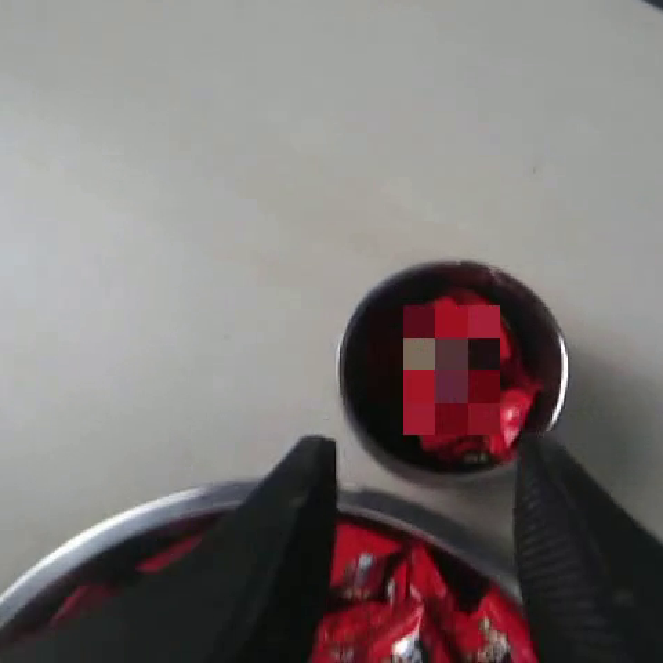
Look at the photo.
How much approach distance remains between the fingertips and the cup at (355, 402) in inches? Return JSON.
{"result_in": 2.8}

Relative to my gripper, is the cup at (355, 402) on the left or the right? Return JSON.
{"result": "left"}

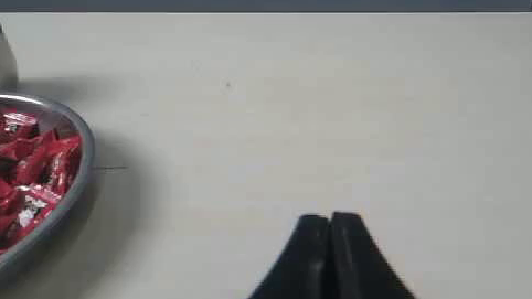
How much approach distance remains between the fingertips and the bowl at (78, 178) in inches? Return JSON.
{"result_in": 8.6}

Relative to my gripper, is the bowl at (78, 178) on the left or the right? Return JSON.
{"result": "left"}

